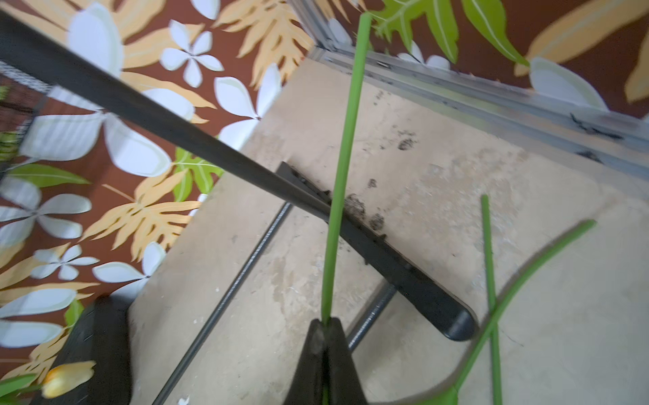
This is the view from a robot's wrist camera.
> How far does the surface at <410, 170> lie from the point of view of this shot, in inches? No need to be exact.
Maybe 10 in.
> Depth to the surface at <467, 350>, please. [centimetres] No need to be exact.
About 18 cm.
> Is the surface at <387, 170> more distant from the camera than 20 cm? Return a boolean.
true
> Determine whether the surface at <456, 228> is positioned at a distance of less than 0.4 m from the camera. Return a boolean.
true
